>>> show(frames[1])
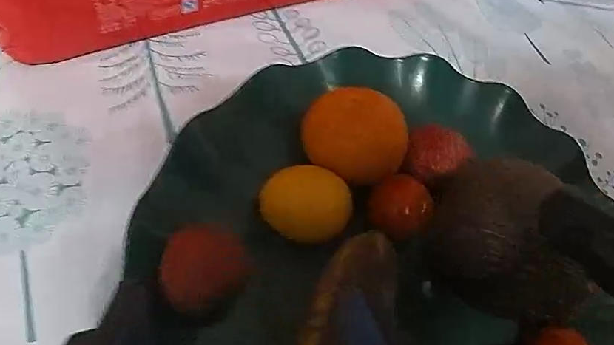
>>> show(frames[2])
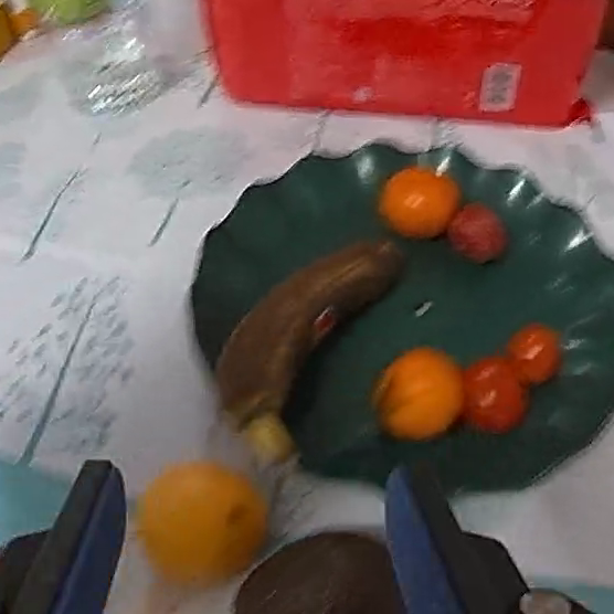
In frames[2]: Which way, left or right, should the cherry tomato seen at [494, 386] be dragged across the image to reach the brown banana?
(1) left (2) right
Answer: 1
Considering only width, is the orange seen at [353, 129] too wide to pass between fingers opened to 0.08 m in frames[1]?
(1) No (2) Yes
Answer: 1
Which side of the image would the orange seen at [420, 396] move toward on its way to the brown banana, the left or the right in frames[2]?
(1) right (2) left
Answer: 2
